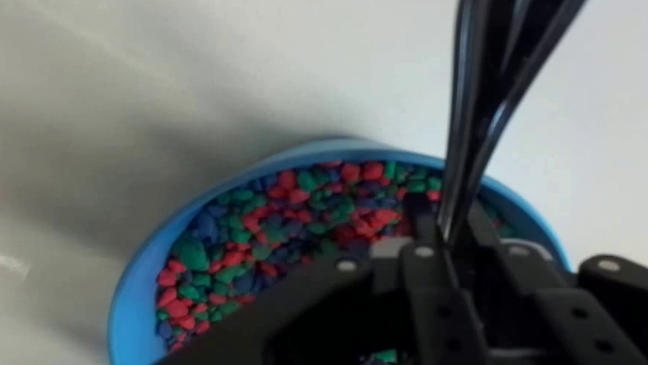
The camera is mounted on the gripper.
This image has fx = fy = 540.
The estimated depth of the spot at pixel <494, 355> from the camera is 9 centimetres.
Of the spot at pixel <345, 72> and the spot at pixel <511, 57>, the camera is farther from the spot at pixel <345, 72>.
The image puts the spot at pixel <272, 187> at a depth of 19 centimetres.
